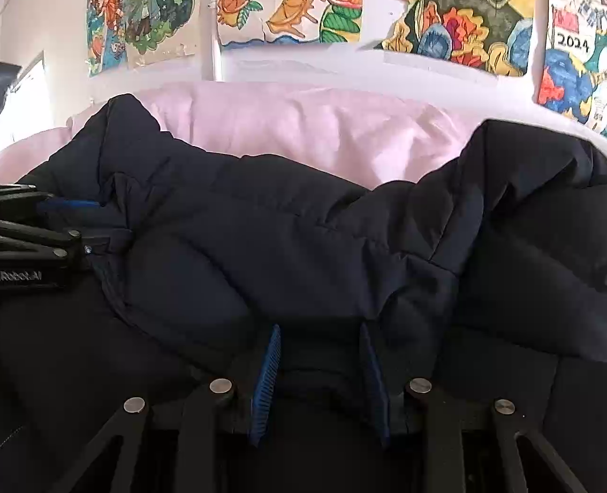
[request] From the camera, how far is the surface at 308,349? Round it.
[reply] Depth: 0.11 m.
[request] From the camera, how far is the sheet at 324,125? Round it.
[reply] Depth: 0.29 m.
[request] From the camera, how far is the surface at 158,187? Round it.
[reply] Depth: 0.16 m.
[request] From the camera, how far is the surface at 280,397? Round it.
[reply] Depth: 0.10 m.
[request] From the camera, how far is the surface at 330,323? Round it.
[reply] Depth: 0.12 m.
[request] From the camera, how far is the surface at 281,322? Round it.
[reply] Depth: 0.12 m.
